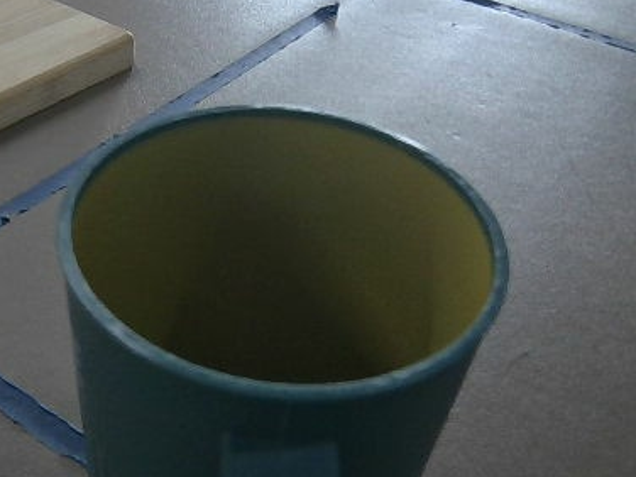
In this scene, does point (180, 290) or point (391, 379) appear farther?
point (180, 290)

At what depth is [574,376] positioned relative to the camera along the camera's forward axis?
26.0 cm

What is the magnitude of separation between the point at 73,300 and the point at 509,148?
27.6 cm

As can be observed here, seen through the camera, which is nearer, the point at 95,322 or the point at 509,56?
the point at 95,322

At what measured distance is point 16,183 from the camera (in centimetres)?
29.6

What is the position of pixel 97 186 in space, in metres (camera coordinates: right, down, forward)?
(-0.043, -0.010, 0.150)

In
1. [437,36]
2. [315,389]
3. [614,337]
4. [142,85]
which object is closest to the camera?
[315,389]

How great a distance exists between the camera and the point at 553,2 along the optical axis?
1.688ft

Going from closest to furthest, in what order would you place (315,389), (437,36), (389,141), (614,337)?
1. (315,389)
2. (389,141)
3. (614,337)
4. (437,36)

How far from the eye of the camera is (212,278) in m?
0.192

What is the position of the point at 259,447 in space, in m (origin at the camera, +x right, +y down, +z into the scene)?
(-0.009, 0.031, 0.117)

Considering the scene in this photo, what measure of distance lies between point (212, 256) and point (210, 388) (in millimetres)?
77

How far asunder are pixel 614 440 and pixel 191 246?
14.3cm

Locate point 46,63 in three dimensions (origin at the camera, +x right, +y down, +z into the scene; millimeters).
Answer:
(-121, -78, 341)

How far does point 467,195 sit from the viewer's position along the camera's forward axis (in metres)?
0.159

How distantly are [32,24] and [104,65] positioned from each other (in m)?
0.043

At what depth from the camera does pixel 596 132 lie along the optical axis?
38.7 cm

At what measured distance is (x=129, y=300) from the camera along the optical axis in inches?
6.89

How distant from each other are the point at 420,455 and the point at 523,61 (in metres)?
0.336

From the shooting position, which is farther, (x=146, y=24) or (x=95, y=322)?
(x=146, y=24)

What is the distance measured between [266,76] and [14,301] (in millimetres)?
188

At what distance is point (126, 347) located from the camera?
11.7 cm

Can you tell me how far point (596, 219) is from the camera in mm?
331
